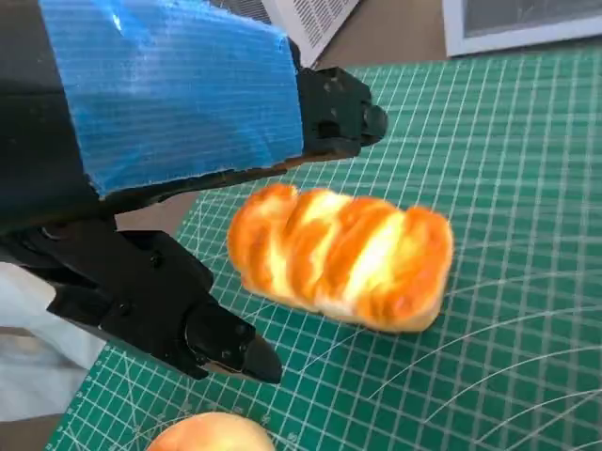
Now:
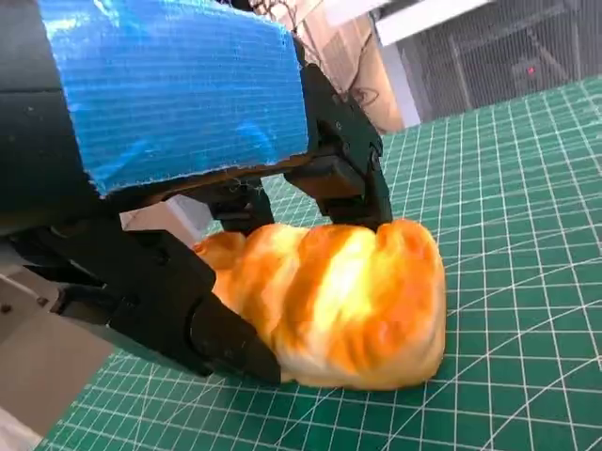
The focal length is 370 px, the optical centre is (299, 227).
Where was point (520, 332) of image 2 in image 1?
[499, 305]
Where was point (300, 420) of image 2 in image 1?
[326, 339]
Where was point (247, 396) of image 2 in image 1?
[285, 312]
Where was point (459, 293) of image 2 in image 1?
[461, 261]
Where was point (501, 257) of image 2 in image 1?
[503, 235]
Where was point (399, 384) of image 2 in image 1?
[402, 331]
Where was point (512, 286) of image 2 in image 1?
[504, 264]
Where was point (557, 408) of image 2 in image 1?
[506, 365]
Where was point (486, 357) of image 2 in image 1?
[469, 319]
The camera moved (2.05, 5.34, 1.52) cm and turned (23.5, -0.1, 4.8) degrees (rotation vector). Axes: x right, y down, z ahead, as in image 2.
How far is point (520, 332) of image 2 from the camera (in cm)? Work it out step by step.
Same point in image 1: (499, 305)
Lens distortion: small
With the camera's turn undone = (499, 305) rotated by (-23.5, 0.1, -4.8) degrees = (552, 467)
Parallax in y = 467 - 332 = 135 px
Pixels from centre = 467 - 227 = 240 px
Depth = (focal length * move down - pixels from centre * move ahead) / parallax = (370 * 5.34 - 240 * 1.52) / 135 = (1975.8 - 364.8) / 135 = 1611 / 135 = 11.9 cm
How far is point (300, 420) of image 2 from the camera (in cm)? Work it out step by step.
Same point in image 1: (326, 339)
Lens distortion: small
With the camera's turn undone = (326, 339) rotated by (-23.5, 0.1, -4.8) degrees = (353, 537)
Parallax in y = 537 - 420 = 117 px
Pixels from centre = 537 - 227 = 310 px
Depth = (focal length * move down - pixels from centre * move ahead) / parallax = (370 * 5.34 - 310 * 1.52) / 117 = (1975.8 - 471.2) / 117 = 1504.6 / 117 = 12.9 cm
